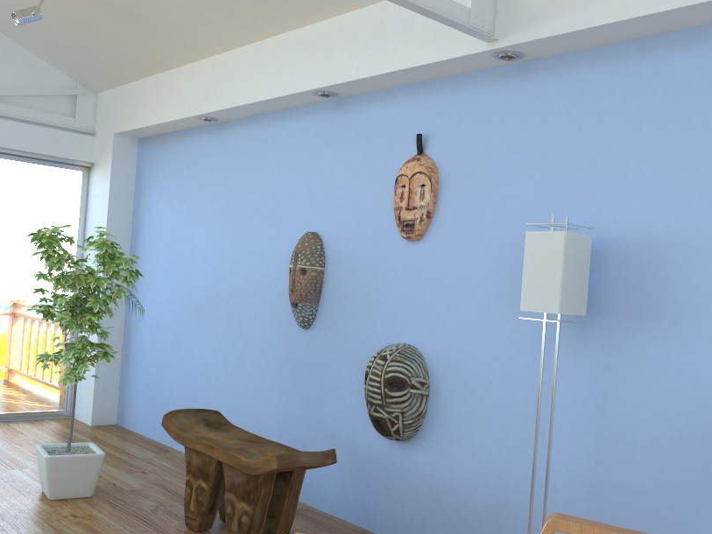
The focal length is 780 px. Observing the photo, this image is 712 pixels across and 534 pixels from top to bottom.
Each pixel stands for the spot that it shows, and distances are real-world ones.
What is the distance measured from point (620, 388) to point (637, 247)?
524 millimetres

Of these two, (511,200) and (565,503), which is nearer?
(565,503)

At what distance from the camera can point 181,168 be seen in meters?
5.47

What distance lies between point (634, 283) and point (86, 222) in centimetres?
458

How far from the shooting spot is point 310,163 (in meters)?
4.36

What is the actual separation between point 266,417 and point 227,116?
189cm

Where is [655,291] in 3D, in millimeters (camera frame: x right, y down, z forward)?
(1078, 87, 2779)

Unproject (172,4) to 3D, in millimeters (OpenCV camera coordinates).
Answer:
(-1041, -1484, 4446)

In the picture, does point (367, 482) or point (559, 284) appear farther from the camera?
point (367, 482)

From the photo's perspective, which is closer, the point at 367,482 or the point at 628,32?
the point at 628,32

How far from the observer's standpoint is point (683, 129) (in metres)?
2.75

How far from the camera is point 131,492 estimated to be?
4.16 meters

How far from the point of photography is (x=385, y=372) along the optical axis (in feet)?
11.6

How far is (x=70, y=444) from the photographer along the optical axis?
4.04 m

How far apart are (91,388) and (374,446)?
292 centimetres

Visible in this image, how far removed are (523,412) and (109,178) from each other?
3.93 meters

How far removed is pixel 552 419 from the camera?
292cm

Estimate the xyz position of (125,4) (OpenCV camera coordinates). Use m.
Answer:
(-1.36, -1.55, 4.64)

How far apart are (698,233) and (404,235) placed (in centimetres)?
141

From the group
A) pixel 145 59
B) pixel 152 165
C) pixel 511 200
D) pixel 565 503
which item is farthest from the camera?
pixel 152 165

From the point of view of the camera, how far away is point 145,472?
4595 millimetres

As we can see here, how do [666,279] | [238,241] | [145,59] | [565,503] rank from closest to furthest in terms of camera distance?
1. [666,279]
2. [565,503]
3. [238,241]
4. [145,59]

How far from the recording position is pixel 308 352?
13.9 ft
